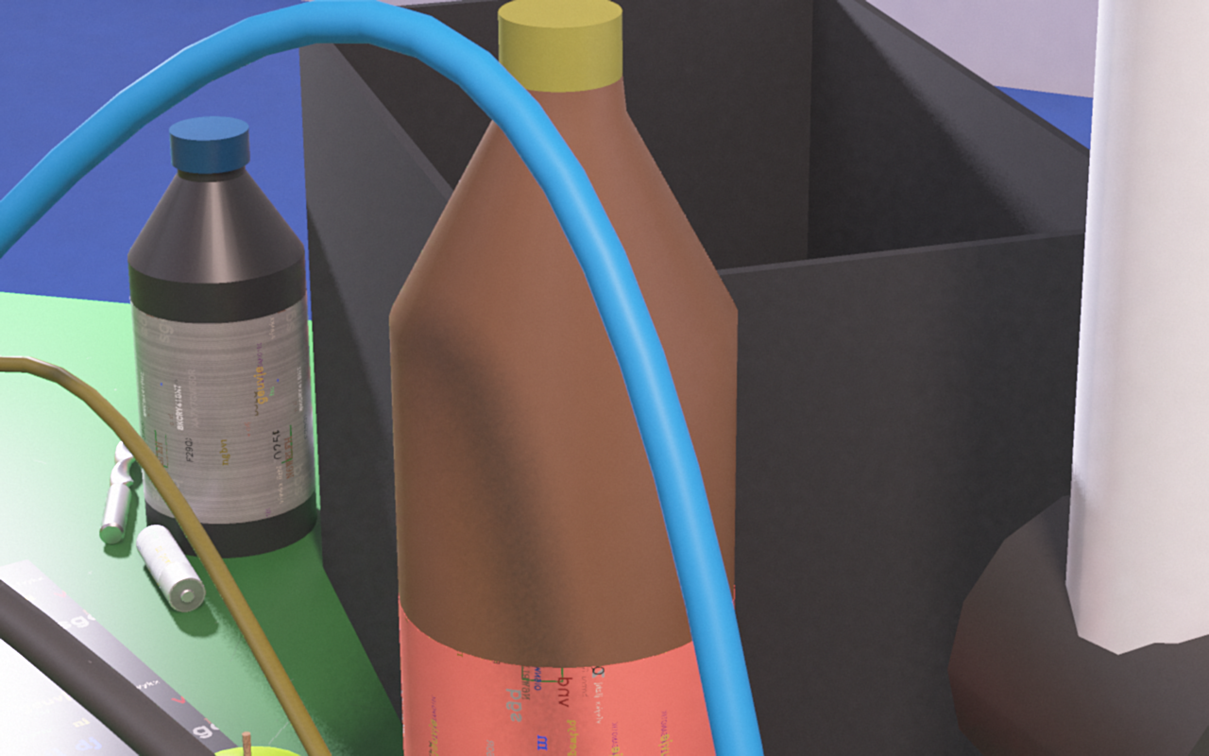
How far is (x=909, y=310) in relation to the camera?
0.827 metres

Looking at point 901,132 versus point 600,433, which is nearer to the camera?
point 600,433

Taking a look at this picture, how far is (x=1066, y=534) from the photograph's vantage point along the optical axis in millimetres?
742

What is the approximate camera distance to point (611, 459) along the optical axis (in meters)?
0.713

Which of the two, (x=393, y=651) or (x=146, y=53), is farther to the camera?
(x=146, y=53)

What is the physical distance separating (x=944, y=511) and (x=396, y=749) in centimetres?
24.5

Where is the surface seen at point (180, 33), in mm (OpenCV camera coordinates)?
(-636, -517, 4422)

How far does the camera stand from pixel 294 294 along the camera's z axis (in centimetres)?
112.6

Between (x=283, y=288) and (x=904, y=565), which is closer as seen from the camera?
(x=904, y=565)

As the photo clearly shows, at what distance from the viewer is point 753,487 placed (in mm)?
832

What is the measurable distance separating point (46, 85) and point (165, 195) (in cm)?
313.7

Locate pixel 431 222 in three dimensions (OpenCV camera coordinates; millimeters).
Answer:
(-52, -47, 888)

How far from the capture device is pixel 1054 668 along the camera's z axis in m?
0.717

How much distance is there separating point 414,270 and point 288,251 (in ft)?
1.289

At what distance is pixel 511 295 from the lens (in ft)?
2.320

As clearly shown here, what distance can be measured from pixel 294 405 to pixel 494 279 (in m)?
0.442

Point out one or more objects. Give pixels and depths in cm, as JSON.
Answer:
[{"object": "battery", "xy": [170, 569], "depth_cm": 110.7}]

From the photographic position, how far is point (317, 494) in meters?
1.201
